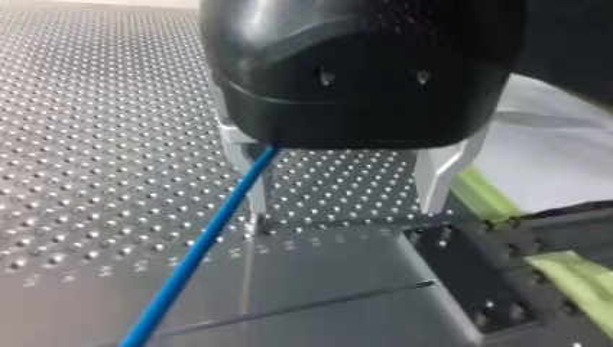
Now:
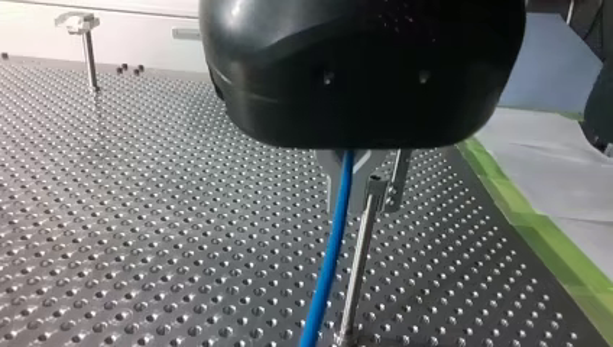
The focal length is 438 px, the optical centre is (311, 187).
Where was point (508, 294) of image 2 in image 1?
[385, 175]
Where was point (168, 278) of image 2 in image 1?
[65, 203]
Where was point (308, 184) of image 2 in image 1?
[193, 105]
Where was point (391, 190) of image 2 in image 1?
hidden
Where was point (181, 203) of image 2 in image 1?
[58, 134]
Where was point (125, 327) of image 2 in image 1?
[31, 251]
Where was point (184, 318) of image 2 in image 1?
[94, 235]
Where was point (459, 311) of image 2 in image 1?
[348, 193]
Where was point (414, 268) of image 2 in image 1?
[306, 165]
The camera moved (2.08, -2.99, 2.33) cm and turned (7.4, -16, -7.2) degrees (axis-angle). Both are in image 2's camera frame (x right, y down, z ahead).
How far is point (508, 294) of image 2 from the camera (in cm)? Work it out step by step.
In image 1: (385, 175)
Lens distortion: small
With the camera's turn undone = (385, 175) rotated by (-7.4, 16, 7.2) degrees = (519, 252)
Disparity in y = 252 − 294 = -42 px
Pixels from centre = 252 − 187 = 65 px
Depth = (focal length × move down − pixels from centre × move ahead) / disparity = (438 × (-2.99) − 65 × 2.33) / (-42) = (-1309.62 − 151.45) / (-42) = -1461.07 / (-42) = 34.8 cm
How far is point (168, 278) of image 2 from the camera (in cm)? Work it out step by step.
In image 1: (65, 203)
Lens distortion: small
With the camera's turn undone = (65, 203) rotated by (-7.4, 16, 7.2) degrees = (202, 235)
Disparity in y = 235 − 278 = -43 px
Pixels from centre = 235 − 187 = 48 px
Depth = (focal length × move down − pixels from centre × move ahead) / disparity = (438 × (-2.99) − 48 × 2.33) / (-43) = (-1309.62 − 111.84) / (-43) = -1421.46 / (-43) = 33.1 cm
